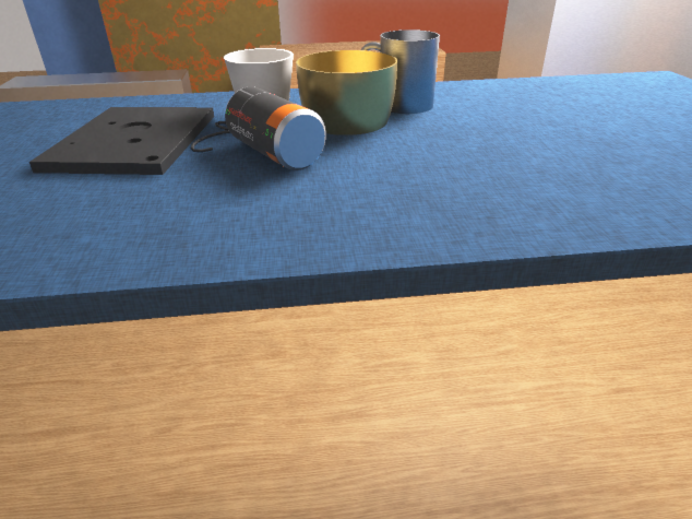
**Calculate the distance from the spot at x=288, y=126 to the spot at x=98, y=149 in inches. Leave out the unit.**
9.3

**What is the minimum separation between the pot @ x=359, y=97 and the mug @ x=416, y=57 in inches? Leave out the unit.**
0.2

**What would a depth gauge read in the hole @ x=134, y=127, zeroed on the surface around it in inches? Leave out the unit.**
0.2

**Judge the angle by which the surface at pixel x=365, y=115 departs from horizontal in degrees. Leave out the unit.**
80

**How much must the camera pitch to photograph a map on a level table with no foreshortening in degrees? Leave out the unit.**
56

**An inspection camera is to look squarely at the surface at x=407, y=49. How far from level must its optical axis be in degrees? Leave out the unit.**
0

